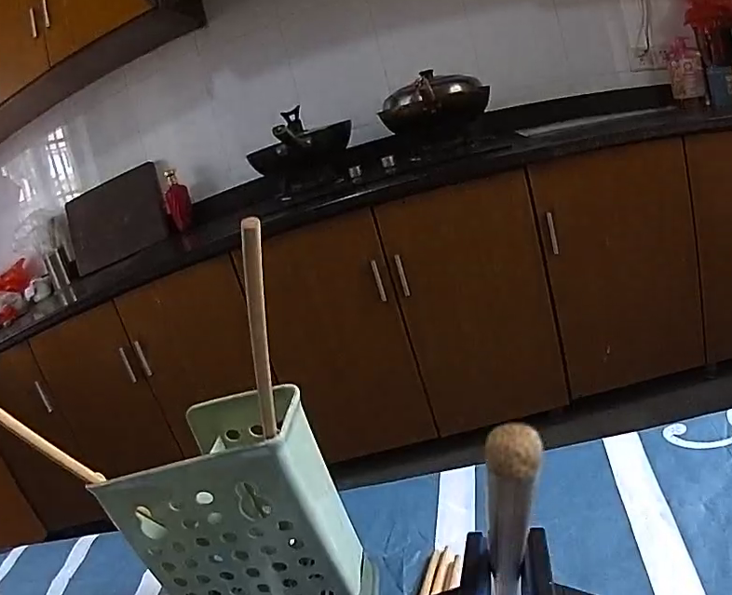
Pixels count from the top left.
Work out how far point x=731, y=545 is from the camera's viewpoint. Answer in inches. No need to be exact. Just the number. 11
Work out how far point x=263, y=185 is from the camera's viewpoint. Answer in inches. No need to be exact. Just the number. 79
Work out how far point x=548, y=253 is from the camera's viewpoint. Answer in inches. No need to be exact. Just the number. 56
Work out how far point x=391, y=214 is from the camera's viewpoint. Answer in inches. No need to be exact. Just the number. 56
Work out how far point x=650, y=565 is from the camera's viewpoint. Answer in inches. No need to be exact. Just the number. 11
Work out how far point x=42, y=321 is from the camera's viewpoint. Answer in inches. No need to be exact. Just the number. 63
